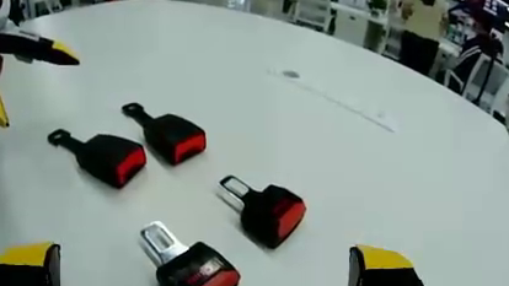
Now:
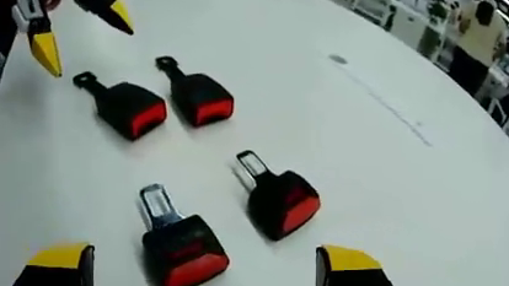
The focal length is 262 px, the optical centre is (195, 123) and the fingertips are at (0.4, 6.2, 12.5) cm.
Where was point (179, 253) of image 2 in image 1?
[193, 278]
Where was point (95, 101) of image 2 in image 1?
[75, 156]
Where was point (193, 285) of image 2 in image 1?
out of view
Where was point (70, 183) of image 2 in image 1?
[71, 238]
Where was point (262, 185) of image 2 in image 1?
[249, 204]
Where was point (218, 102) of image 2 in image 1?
[192, 138]
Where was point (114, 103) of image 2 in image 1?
[94, 156]
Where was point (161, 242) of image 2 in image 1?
[173, 273]
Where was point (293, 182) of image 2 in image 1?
[276, 194]
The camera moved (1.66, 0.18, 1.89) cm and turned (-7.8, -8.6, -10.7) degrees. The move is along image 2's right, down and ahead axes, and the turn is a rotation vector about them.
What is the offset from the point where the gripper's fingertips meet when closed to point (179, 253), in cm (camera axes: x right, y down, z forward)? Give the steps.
In image 1: (193, 278)
Lens distortion: too large to triangulate
Estimated depth ≈ 15.6 cm
Right of the camera ≈ -1.1 cm
Down from the camera ≈ 8.5 cm
Offset = (right, down, depth) - fingertips = (-1.1, 8.5, 15.6) - (0.4, 6.2, 12.5) = (-1.5, 2.3, 3.1) cm
If I closed now, would that point be between the fingertips? no
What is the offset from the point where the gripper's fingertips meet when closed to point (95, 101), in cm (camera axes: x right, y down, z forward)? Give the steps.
In image 1: (75, 156)
Lens distortion: too large to triangulate
Estimated depth ≈ 28.4 cm
Right of the camera ≈ -11.5 cm
Down from the camera ≈ -2.5 cm
Offset = (right, down, depth) - fingertips = (-11.5, -2.5, 28.4) - (0.4, 6.2, 12.5) = (-11.9, -8.7, 15.9) cm
If I closed now, would that point be between the fingertips? no
